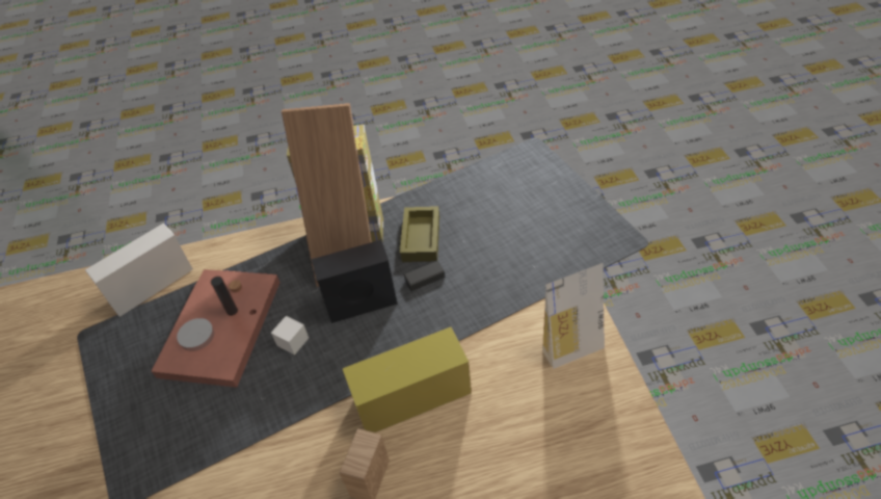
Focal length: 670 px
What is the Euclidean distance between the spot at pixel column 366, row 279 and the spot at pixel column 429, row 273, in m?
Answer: around 0.09 metres
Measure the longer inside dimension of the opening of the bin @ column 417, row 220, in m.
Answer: around 0.07 metres
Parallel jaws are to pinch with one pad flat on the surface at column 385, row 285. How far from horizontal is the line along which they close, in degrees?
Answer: around 0 deg
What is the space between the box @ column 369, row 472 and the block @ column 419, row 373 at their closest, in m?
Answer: around 0.02 metres
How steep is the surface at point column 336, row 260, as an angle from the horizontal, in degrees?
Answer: around 0 deg
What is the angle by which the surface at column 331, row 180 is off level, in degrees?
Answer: around 69 deg
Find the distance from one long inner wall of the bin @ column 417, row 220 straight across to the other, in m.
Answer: around 0.03 metres
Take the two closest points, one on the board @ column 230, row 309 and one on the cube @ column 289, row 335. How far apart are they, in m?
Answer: around 0.03 metres
